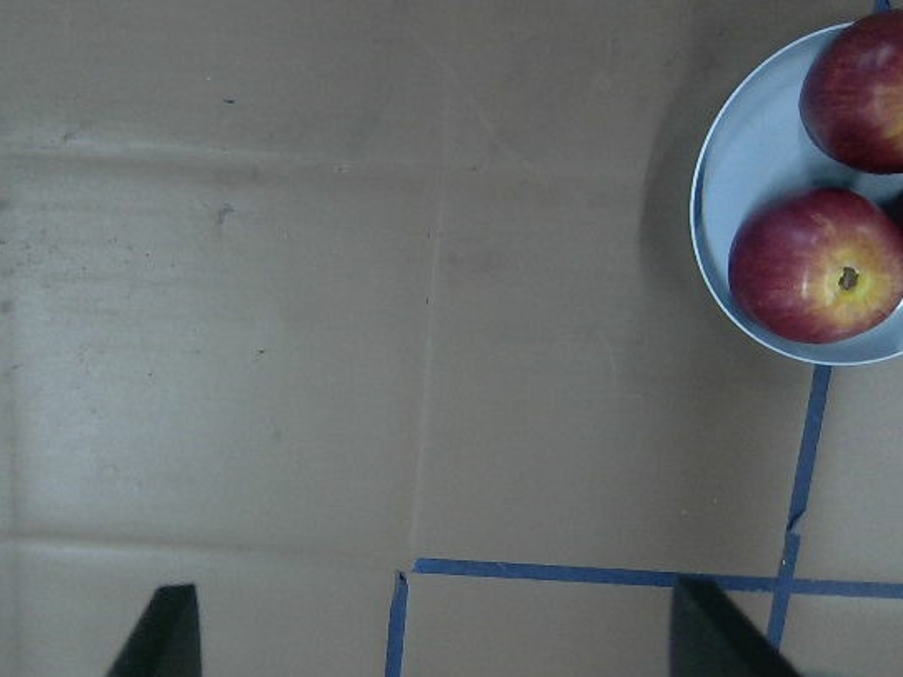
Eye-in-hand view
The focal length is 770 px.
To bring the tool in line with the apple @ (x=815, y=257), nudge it right.
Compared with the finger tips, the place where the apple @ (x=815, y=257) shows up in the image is higher.
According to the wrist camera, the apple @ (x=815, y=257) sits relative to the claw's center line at 2.6 inches up.
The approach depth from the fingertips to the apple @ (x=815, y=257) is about 8.8 inches.
